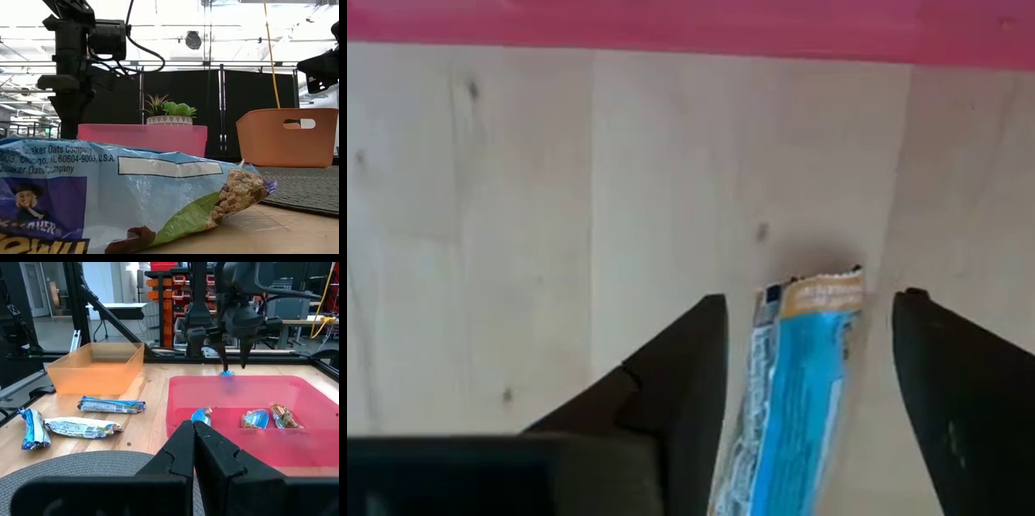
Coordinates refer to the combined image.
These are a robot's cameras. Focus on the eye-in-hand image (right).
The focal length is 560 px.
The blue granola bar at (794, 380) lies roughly 6 cm from the fingertips.
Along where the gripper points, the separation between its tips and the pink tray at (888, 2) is 6 cm.
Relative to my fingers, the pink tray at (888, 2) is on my right.
